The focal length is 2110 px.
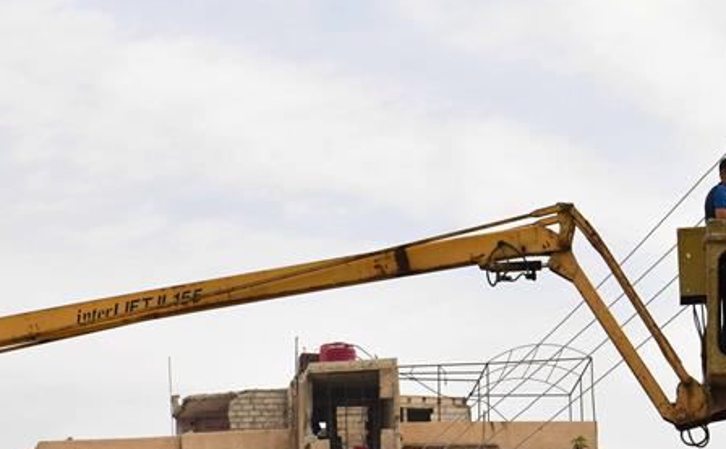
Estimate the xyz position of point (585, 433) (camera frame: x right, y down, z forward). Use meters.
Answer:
(5.81, 5.45, 54.74)

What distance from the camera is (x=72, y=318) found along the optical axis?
17305 millimetres

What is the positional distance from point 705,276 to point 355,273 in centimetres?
320

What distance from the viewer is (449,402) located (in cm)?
5752

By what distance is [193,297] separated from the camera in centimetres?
1724

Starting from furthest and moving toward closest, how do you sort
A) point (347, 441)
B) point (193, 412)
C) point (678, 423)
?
point (193, 412), point (347, 441), point (678, 423)

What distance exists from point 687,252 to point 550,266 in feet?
5.91

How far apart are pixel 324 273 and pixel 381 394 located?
3630 cm

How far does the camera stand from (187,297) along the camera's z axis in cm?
1726

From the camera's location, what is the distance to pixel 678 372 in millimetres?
15258

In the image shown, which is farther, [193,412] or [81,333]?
[193,412]

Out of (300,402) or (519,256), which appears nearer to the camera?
(519,256)

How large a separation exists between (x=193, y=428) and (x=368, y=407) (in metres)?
10.9

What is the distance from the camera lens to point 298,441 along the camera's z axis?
178 ft

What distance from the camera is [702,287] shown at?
14.9 metres

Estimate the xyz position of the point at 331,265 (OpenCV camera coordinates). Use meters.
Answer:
(-0.25, 0.32, 16.89)

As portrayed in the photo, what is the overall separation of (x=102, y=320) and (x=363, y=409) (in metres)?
36.5

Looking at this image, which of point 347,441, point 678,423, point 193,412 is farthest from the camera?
point 193,412

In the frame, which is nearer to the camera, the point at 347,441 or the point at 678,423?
the point at 678,423

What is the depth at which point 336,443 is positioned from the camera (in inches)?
2103

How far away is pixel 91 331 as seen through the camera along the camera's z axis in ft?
56.7

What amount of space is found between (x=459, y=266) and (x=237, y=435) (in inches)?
1544

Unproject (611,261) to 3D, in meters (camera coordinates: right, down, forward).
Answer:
(1.87, 0.28, 15.86)
